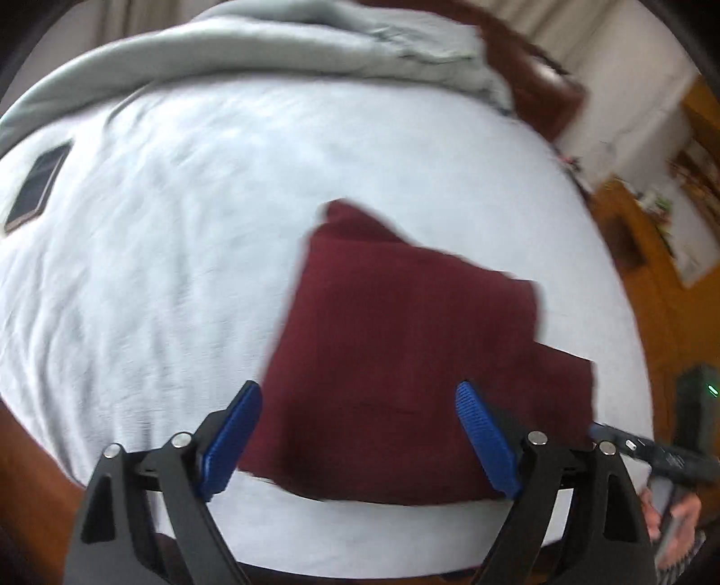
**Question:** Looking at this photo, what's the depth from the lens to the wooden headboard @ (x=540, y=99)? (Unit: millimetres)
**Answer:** Approx. 1171 mm

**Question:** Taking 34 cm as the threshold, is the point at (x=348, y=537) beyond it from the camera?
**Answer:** No

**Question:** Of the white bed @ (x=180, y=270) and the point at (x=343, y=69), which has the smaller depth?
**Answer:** The white bed @ (x=180, y=270)

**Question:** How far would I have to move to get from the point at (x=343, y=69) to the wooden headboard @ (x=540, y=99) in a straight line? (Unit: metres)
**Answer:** Approx. 1.578 m

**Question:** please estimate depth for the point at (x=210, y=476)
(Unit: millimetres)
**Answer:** Approx. 56 mm

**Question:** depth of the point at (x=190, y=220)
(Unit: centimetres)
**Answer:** Approx. 20.3 cm

